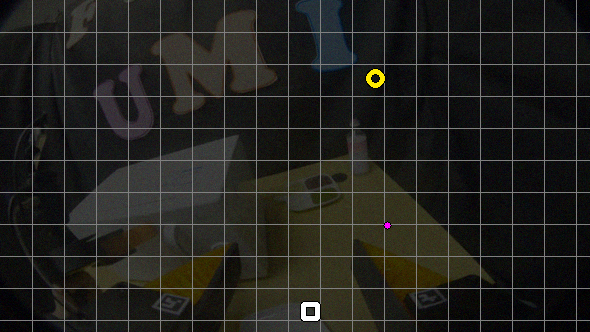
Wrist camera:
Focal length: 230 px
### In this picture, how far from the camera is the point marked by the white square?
about 0.295m

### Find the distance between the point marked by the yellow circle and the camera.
about 0.665m

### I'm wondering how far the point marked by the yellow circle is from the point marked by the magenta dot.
about 0.545m

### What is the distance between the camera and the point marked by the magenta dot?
about 0.446m

